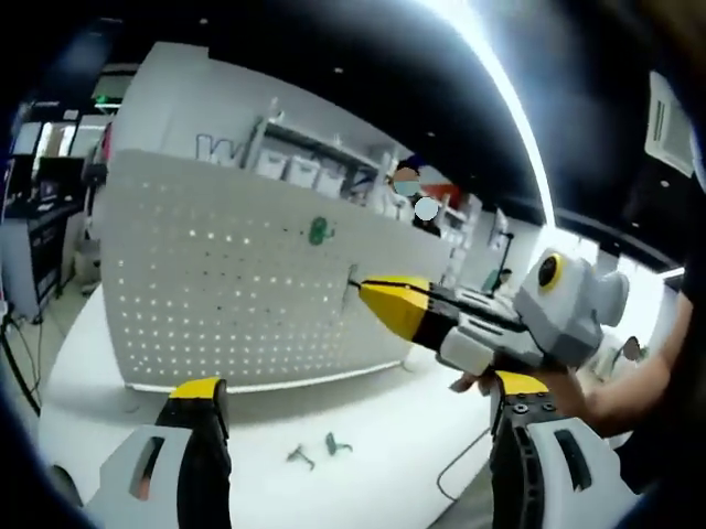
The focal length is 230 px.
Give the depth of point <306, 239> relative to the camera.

0.34 m from the camera.

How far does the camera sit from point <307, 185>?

About 2.21 m from the camera.

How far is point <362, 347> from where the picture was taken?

Estimated at 0.51 m.

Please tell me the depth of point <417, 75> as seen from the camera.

1.81 m or so.

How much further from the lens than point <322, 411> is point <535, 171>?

Approximately 1.84 m.

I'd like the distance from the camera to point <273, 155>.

Maybe 1.90 m.

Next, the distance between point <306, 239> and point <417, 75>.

Roughly 2.61 m.

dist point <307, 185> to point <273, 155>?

That's roughly 0.47 m.

